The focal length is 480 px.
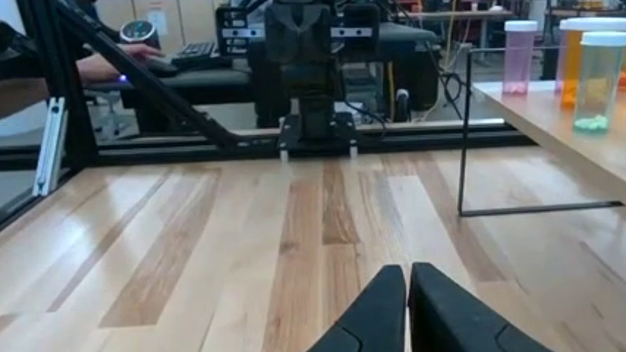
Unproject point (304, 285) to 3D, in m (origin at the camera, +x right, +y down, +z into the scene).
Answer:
(-0.007, 0.097, 0.419)

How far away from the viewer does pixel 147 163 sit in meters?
0.770

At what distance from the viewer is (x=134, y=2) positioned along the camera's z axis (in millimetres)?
3807

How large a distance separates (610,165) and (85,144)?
729 mm

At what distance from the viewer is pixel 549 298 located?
0.370 m

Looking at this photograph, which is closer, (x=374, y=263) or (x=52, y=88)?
(x=374, y=263)

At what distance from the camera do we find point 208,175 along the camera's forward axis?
2.306 ft

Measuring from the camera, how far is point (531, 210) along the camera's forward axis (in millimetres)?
526

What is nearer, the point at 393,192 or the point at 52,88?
the point at 393,192

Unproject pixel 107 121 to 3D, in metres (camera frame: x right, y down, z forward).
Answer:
(-0.352, -0.094, 0.867)

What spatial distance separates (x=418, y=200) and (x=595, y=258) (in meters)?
0.213

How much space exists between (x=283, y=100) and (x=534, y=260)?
32.31 inches

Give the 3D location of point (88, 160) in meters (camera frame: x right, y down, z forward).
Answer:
(-0.344, -0.022, 0.773)

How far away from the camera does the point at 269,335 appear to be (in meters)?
0.360

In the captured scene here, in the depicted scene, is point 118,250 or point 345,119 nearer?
point 118,250

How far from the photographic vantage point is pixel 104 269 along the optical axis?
0.474 m

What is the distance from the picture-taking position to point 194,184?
0.675m

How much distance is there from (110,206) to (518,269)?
1.601 feet

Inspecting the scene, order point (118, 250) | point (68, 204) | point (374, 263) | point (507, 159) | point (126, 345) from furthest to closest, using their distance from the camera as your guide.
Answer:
point (507, 159)
point (68, 204)
point (118, 250)
point (374, 263)
point (126, 345)

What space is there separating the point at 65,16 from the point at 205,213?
355mm

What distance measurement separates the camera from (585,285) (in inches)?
15.05

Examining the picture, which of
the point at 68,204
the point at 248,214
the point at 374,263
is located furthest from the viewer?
the point at 68,204

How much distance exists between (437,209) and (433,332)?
0.486 m
